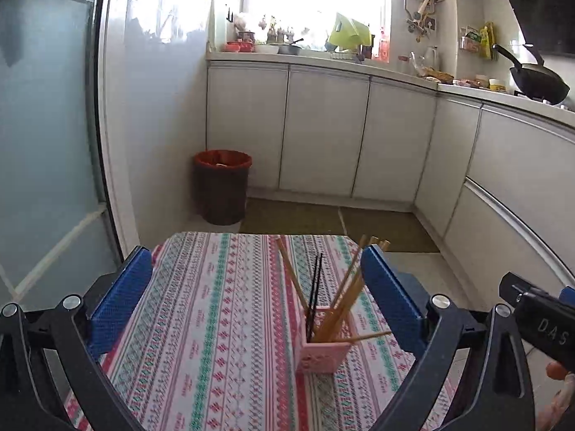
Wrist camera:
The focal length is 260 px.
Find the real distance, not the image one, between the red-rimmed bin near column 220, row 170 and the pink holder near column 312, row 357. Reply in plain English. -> A straight line from the red-rimmed bin near column 220, row 170 to the pink holder near column 312, row 357 would be 85.4cm long.
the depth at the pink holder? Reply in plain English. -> From the viewpoint of this photo, the pink holder is 29.9cm away.
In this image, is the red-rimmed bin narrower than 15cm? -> No
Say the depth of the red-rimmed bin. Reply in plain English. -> The photo places the red-rimmed bin at a depth of 106.8cm.
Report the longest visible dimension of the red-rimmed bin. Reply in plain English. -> Physically, the red-rimmed bin is about 37.0cm in length.
